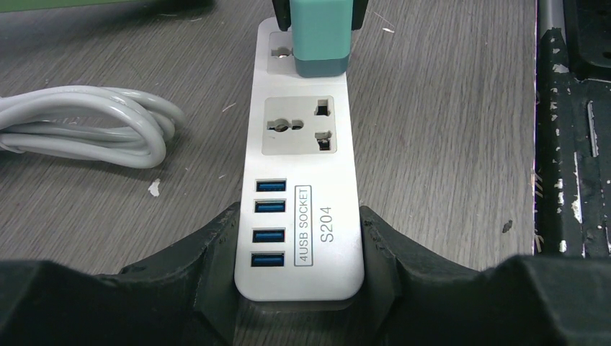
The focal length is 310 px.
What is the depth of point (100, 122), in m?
0.195
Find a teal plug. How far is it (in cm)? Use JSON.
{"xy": [321, 17], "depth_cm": 13.1}
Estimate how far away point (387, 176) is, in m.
0.165
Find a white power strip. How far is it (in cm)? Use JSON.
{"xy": [300, 245], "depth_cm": 11.9}
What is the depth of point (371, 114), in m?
0.185
